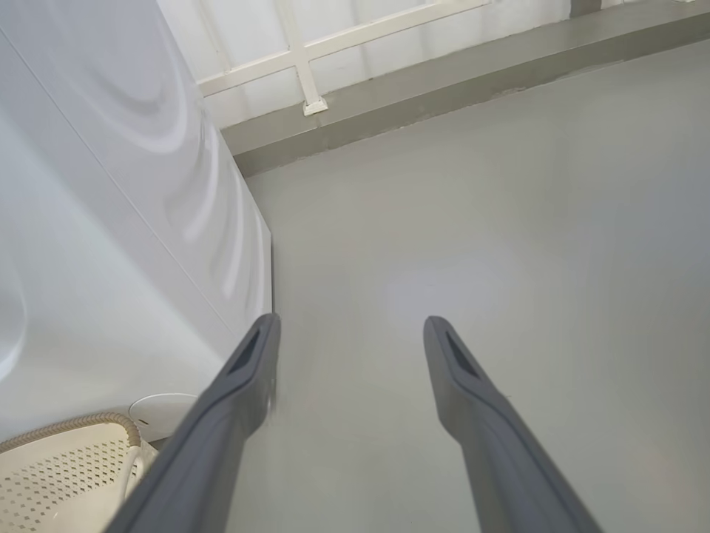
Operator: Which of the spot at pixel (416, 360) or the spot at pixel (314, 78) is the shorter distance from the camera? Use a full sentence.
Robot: Of the spot at pixel (416, 360) and the spot at pixel (314, 78), nearest the camera position is the spot at pixel (416, 360).
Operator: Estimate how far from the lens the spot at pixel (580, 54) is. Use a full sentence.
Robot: From the viewpoint of this photo, the spot at pixel (580, 54) is 95.2 centimeters away.
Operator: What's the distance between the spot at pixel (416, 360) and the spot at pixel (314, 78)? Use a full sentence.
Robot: Between the spot at pixel (416, 360) and the spot at pixel (314, 78), the distance is 87.8 centimeters.
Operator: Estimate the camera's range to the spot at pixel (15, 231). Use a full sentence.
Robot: The spot at pixel (15, 231) is at a depth of 24.6 centimeters.
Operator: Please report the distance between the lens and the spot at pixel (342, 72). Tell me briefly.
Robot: The depth of the spot at pixel (342, 72) is 104.1 centimeters.
